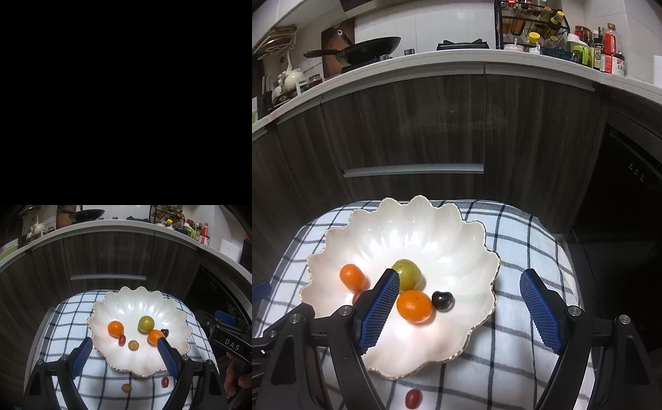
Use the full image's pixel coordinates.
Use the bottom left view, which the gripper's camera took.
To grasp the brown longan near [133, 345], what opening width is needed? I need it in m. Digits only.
0.028
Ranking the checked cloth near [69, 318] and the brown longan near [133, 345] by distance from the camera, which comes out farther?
checked cloth
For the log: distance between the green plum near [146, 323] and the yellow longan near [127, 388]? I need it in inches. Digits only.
6.7
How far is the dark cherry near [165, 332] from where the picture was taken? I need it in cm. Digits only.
25.9
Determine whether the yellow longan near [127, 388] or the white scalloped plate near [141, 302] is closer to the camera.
yellow longan
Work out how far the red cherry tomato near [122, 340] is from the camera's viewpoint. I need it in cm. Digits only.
24.3
